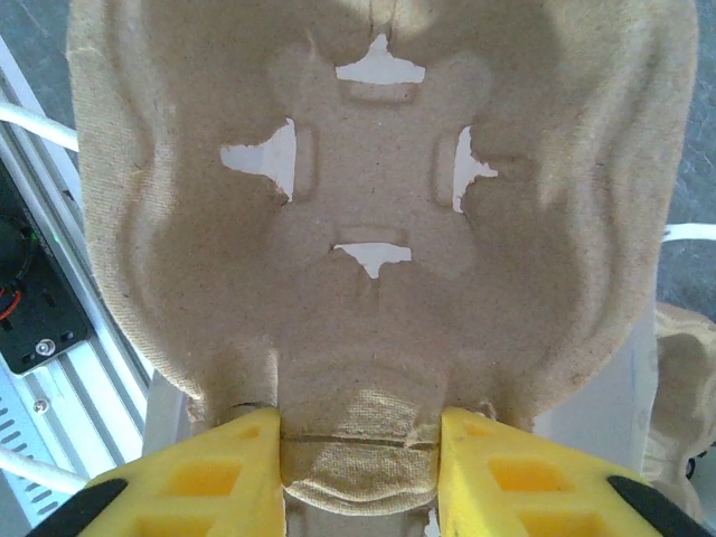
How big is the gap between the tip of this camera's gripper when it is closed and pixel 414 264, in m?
0.044

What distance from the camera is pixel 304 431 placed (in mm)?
84

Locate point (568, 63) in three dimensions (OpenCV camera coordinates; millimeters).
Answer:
(39, -38, 82)

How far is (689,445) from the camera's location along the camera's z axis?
306 millimetres

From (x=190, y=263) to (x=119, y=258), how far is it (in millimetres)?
14

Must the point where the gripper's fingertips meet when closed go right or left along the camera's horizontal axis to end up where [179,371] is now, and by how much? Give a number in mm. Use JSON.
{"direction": "left", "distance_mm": 36}

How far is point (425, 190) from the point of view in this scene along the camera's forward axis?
119mm

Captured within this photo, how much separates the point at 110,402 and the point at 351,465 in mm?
361

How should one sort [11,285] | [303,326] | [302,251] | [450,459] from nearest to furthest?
[450,459] → [303,326] → [302,251] → [11,285]

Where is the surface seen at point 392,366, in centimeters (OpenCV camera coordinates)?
(0.6, 2.0, 8.7)

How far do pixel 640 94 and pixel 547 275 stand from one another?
0.121 feet

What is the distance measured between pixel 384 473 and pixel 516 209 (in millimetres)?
63

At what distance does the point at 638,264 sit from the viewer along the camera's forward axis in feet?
0.260

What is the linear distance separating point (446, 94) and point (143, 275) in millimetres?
83

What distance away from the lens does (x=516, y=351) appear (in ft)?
0.303

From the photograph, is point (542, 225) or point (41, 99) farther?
point (41, 99)

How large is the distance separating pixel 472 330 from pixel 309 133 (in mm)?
67

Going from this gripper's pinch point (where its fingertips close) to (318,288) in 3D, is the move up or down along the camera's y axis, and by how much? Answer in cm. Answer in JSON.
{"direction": "up", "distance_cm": 2.9}

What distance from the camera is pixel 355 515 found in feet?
0.292

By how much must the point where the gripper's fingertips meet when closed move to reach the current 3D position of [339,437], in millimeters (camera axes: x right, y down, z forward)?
(-5, -2, -9)

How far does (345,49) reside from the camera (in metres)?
0.111

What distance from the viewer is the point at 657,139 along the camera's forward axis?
74 mm

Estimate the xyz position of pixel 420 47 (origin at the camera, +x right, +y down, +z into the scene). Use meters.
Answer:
(0.014, -0.053, 0.107)

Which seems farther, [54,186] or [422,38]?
[54,186]

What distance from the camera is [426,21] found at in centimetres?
10.0

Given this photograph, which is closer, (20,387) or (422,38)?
(422,38)

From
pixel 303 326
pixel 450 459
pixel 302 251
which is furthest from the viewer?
pixel 302 251
